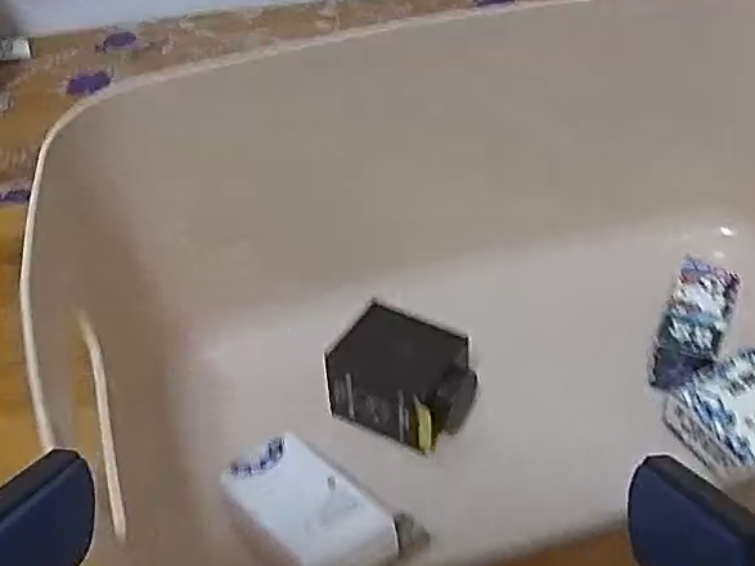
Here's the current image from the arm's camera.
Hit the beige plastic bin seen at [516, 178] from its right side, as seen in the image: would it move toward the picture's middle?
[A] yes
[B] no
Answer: [A]
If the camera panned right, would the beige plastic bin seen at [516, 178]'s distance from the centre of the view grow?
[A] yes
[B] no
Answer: [B]
